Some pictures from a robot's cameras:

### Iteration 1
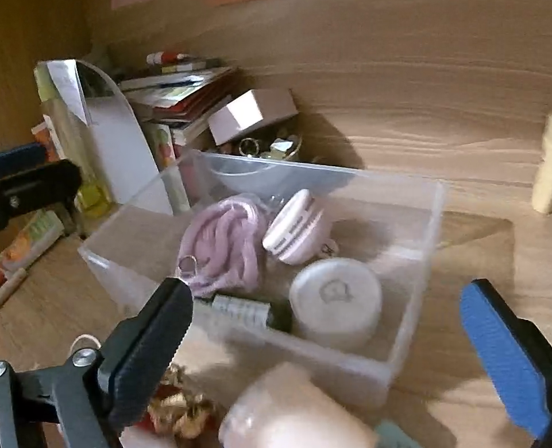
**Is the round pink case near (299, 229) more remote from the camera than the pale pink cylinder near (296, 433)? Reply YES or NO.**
YES

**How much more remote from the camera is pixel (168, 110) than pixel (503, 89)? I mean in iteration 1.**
2.6 in


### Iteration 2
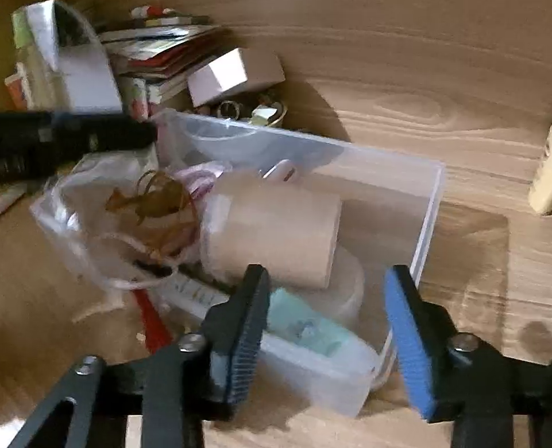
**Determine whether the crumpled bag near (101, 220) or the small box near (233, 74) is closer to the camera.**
The crumpled bag

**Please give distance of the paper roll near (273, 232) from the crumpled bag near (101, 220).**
4.4 in

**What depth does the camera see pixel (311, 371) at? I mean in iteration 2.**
5.2 in

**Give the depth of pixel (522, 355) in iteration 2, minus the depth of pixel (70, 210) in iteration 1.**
-11.4 in

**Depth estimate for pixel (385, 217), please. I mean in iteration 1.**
11.5 in

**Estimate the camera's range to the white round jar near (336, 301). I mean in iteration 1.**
9.3 in

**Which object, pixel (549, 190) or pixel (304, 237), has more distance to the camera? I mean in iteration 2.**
Pixel (549, 190)

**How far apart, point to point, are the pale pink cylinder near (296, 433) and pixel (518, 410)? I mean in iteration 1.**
4.4 in

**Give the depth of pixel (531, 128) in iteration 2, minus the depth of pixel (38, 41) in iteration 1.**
-5.0 in

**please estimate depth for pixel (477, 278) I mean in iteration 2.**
9.1 in

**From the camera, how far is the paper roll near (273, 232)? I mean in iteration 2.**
6.8 in

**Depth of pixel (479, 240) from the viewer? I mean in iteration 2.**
10.1 in

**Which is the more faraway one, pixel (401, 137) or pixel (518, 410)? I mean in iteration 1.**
Pixel (401, 137)

